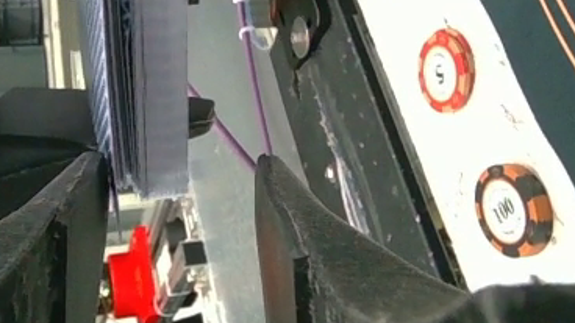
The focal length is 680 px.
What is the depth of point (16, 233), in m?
0.097
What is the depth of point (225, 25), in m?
0.697
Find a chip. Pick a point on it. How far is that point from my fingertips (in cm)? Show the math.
Where the fingertips would meet: at (185, 164), depth ≈ 14.9 cm
Chip: at (514, 211), depth ≈ 28.3 cm
Forward = object depth − fingertip depth = 28.3 − 14.9 = 13.4 cm
Right of the fingertips ≈ 13.4 cm
Down from the fingertips ≈ 3.7 cm
Straight-line distance = √(forward² + right² + down²) = √(13.4² + 13.4² + 3.7²) = 19.3 cm
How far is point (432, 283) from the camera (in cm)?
7.8
